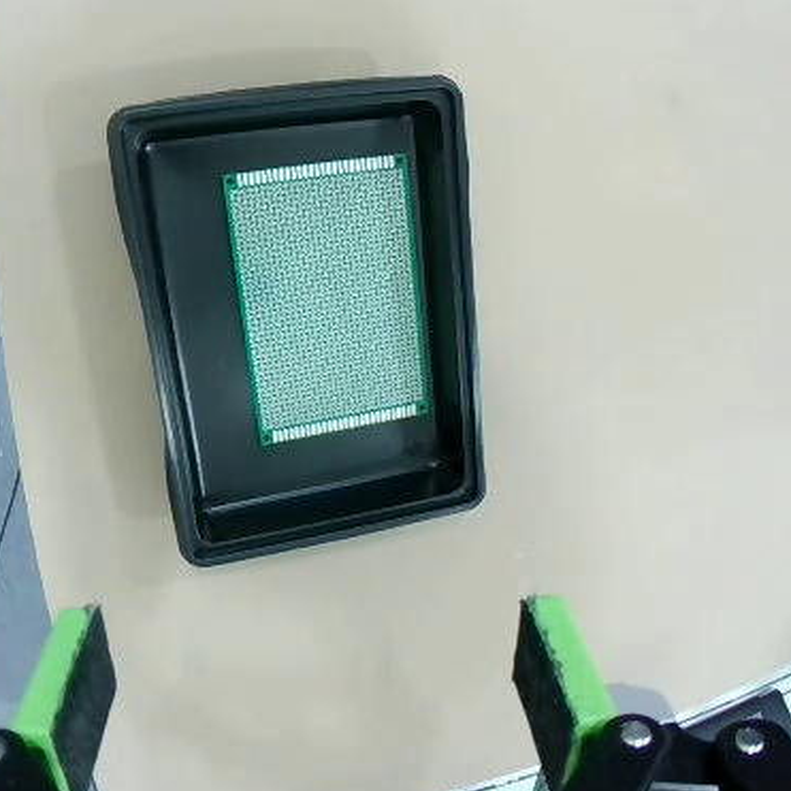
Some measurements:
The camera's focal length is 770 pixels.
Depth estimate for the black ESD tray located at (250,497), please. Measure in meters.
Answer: 0.345
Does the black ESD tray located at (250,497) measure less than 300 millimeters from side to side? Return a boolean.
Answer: True
